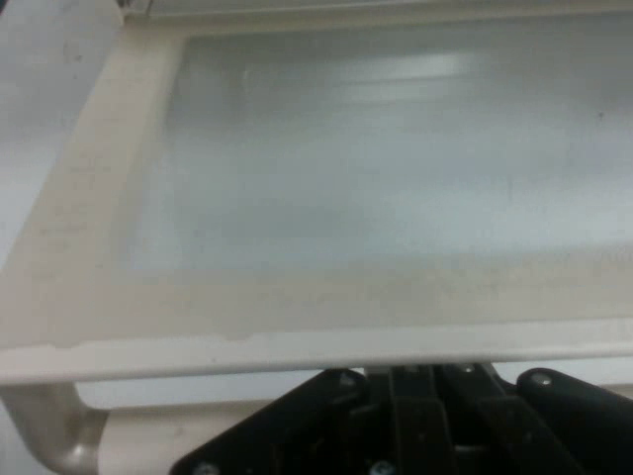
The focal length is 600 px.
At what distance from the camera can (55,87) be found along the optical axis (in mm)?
371

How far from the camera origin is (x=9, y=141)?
0.363 meters

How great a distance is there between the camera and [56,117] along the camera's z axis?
36.6cm

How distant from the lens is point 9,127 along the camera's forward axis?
0.365m

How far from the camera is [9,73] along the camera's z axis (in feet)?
1.231

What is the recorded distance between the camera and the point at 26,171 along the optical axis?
0.357 meters

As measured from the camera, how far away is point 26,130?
364 mm

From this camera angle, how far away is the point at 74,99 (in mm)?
368

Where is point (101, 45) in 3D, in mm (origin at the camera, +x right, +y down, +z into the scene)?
(-133, -119, 373)

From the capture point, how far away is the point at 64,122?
1.196 feet
